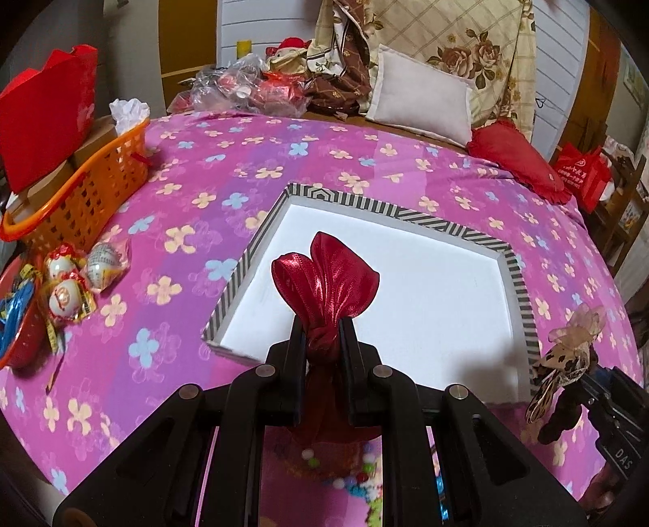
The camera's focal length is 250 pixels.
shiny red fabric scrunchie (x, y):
(329, 284)
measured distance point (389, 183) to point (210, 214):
11.1 inches.
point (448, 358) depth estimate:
8.5 inches.
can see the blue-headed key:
No.
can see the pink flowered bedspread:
Yes.
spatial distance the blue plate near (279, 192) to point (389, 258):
Not in view.
